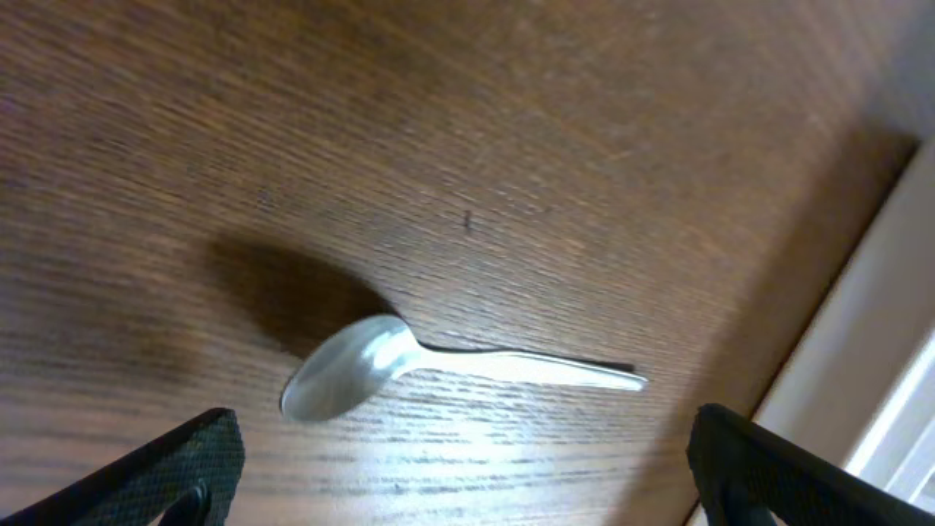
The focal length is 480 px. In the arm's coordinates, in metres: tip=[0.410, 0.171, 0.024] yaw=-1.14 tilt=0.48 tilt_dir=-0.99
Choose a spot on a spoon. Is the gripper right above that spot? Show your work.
Spoon: at (371, 352)
Spot straight below the gripper: (410, 356)
Gap right in the picture ≈ -0.011 m
Gap up in the picture ≈ 0.007 m
Picture right, in the arm's axes = (cos(yaw), sin(yaw)) = (cos(-1.14), sin(-1.14)) = (0.418, -0.909)
Picture up, in the arm's axes = (-sin(yaw), cos(yaw)) = (0.909, 0.418)
Move = gap right * picture right + gap up * picture up = -0.011 * (0.418, -0.909) + 0.007 * (0.909, 0.418) = (0.002, 0.013) m
Goal = tip + move = (0.410, 0.171) + (0.002, 0.013) = (0.412, 0.184) m
Distance to move = sqrt(0.002^2 + 0.013^2) = 0.013 m
Lined up (within 0.02 m)? 0.013 < 0.02, so yes
